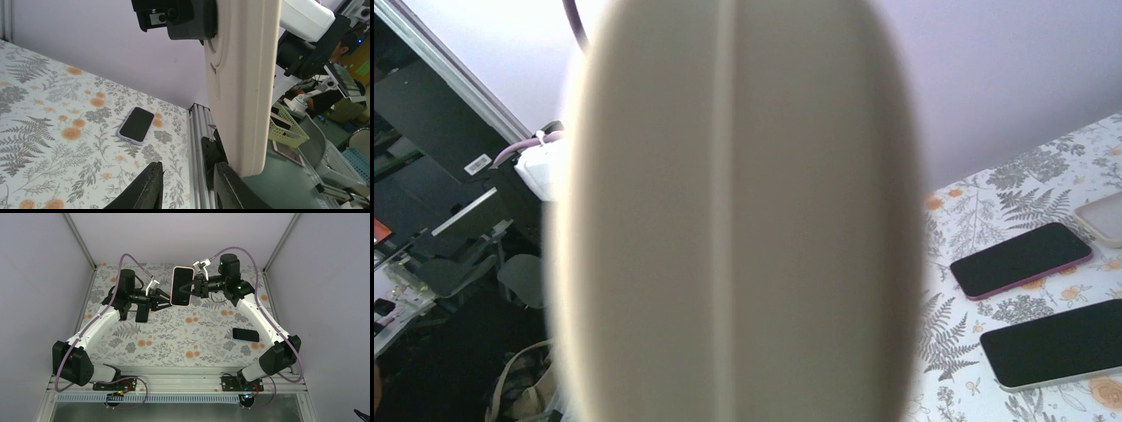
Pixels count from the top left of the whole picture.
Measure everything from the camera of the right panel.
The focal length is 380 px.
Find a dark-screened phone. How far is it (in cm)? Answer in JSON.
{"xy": [1058, 343], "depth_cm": 39.4}
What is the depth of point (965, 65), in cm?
61.2
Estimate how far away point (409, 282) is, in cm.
262.9
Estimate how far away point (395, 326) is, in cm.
269.2
